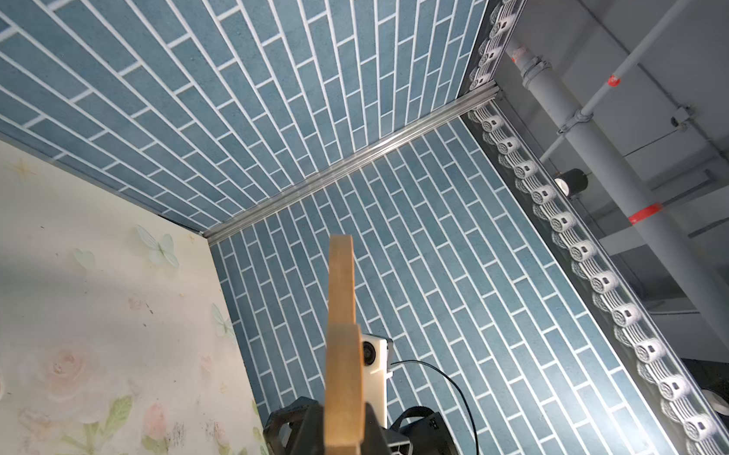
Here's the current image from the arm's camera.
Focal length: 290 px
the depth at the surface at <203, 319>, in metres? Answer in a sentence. In camera coordinates, the surface at <203, 319> has a depth of 0.639 metres.
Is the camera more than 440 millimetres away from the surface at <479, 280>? Yes.
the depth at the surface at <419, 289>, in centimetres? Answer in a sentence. The surface at <419, 289> appears at a camera distance of 78.3 centimetres.
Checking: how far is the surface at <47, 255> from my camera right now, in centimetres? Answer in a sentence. Along the camera's viewing axis, the surface at <47, 255> is 36.1 centimetres out.
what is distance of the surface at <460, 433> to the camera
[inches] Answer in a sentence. The estimated depth of the surface at <460, 433> from the camera is 27.1 inches.
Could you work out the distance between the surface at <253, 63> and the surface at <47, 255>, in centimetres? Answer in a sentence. A string stretched from the surface at <253, 63> to the surface at <47, 255> would measure 40.1 centimetres.
